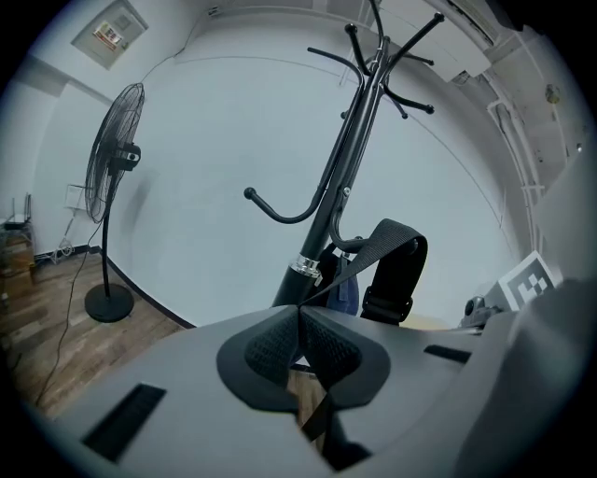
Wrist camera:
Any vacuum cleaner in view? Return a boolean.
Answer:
false
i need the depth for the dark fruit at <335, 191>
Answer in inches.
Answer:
no dark fruit in view
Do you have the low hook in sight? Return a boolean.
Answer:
true
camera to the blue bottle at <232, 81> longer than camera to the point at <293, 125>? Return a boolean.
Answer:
not in this picture
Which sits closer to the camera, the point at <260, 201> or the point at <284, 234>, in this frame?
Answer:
the point at <260, 201>
